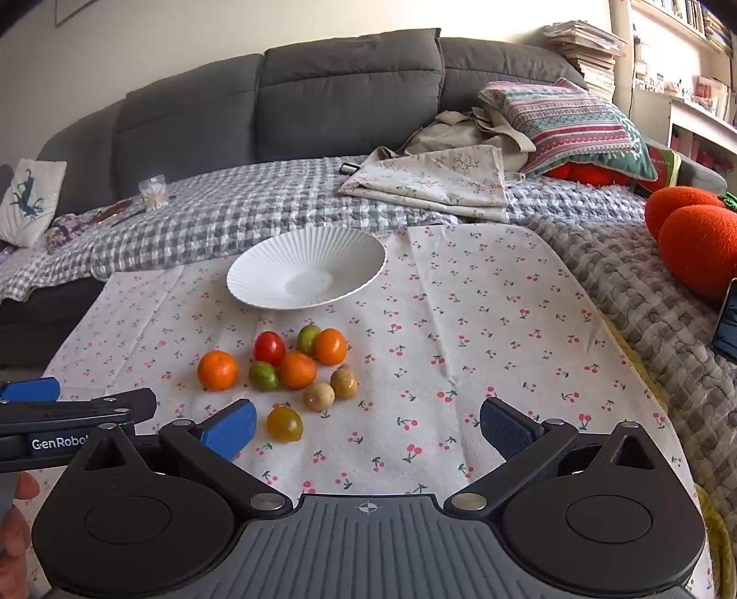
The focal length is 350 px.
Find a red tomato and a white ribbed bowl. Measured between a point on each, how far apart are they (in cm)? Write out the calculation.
Red tomato: pixel (270, 348), depth: about 34.0 cm
White ribbed bowl: pixel (311, 267), depth: about 49.7 cm
Offset in the image plane: about 10.7 cm
Depth offset = 49.7 - 34.0 = 15.7 cm
Straight-line distance = sqrt(offset in the image plane^2 + depth offset^2) = sqrt(10.7^2 + 15.7^2) = 19.0 cm
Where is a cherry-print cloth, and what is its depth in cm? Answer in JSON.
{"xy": [472, 313], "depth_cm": 39.5}
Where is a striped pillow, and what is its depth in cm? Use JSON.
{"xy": [571, 126], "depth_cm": 56.2}
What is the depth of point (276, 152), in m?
0.945
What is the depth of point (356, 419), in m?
0.290
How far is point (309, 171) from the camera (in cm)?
82.2
